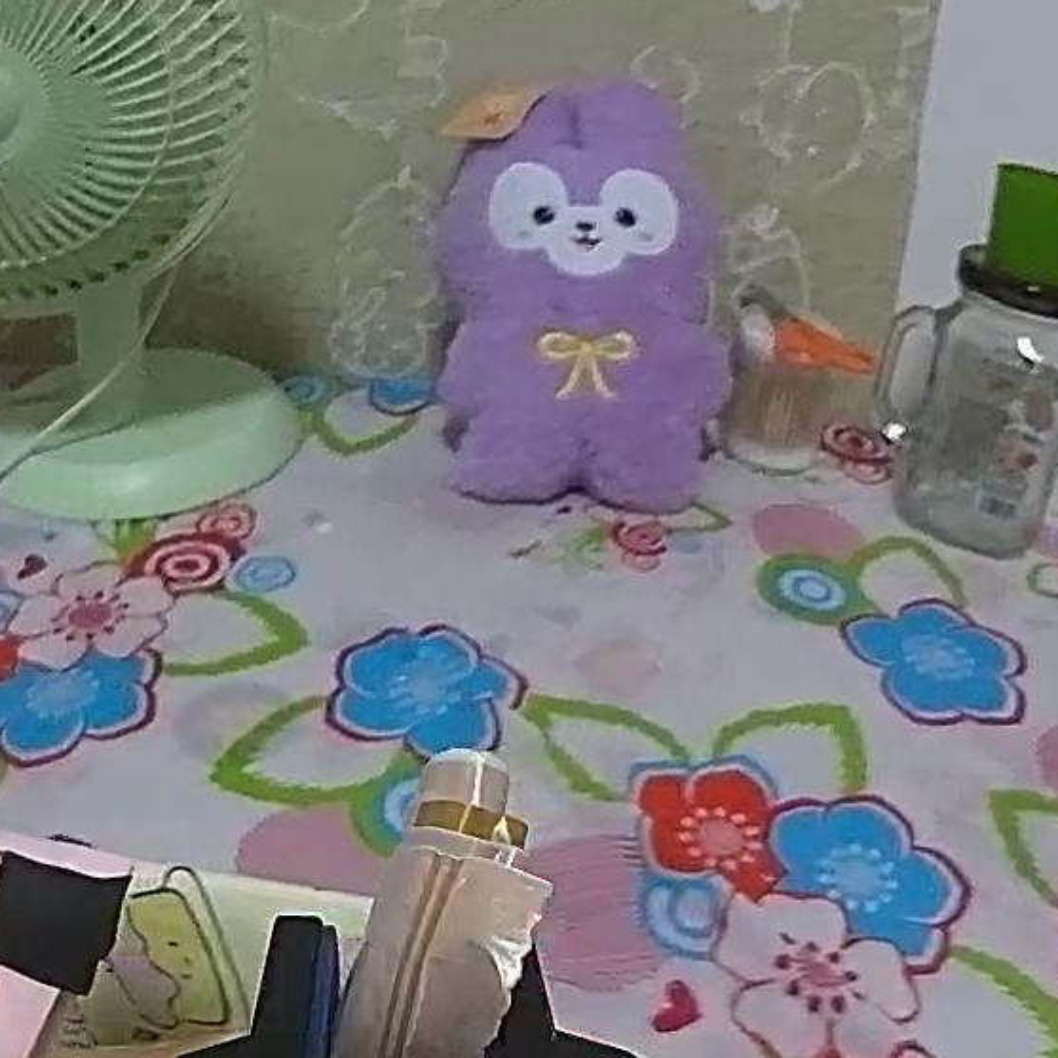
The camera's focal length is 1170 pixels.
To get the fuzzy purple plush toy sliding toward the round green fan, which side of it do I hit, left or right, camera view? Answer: Right
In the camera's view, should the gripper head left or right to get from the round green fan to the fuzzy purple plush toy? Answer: Right
